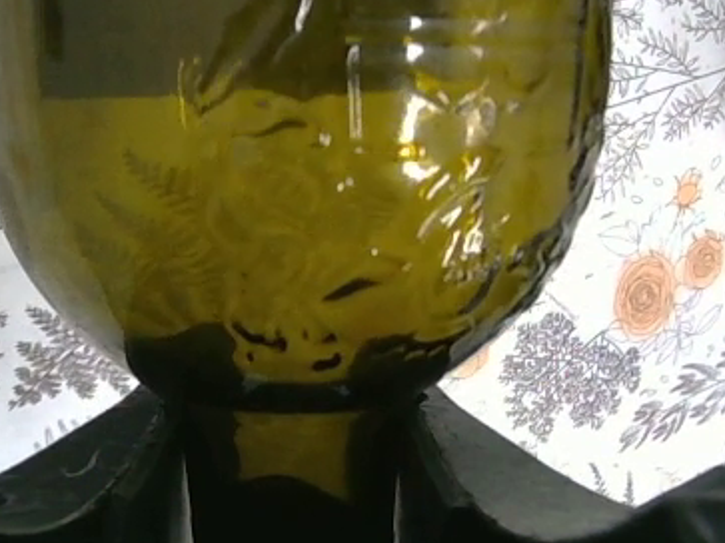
front-most of the bottle @ x=276, y=68, the spot at pixel x=408, y=500 ... the bottle @ x=276, y=68
the spot at pixel x=214, y=54 camera depth ... 78 mm
foreground pick, the spot at pixel x=564, y=290 vs the spot at pixel x=158, y=456 ... the spot at pixel x=158, y=456
